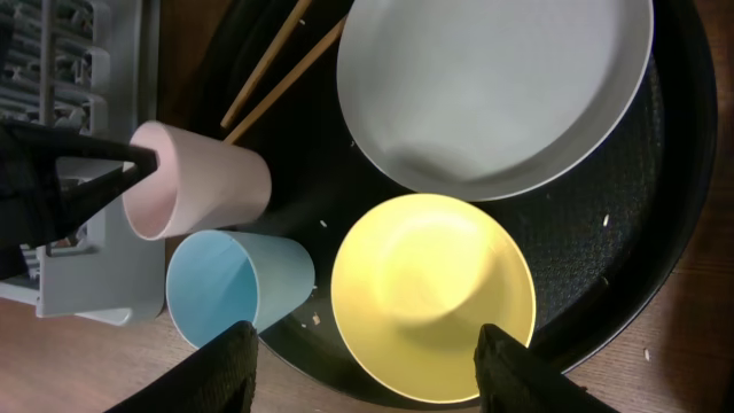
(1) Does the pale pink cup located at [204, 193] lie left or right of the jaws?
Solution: left
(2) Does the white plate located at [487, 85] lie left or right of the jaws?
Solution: right
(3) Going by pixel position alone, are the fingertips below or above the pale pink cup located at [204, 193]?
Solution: below
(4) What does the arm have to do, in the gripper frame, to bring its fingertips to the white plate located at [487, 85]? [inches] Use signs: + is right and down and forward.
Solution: [3.2, -1.6, 7.3]
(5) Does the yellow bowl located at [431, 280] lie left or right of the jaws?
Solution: right
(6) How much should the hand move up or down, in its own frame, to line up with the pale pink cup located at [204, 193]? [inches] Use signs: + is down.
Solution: 0.9
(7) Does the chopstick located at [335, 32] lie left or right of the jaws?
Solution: left
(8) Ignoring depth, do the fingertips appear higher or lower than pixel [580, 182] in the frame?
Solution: lower
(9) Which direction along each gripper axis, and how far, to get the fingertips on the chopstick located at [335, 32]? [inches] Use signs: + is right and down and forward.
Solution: [-0.9, -2.9, 9.7]
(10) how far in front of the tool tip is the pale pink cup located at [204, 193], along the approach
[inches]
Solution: 6.0
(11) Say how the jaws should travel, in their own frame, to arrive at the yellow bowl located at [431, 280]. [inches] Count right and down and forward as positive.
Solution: [1.8, 3.3, 5.5]
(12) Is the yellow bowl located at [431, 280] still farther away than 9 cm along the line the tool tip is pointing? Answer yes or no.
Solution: yes
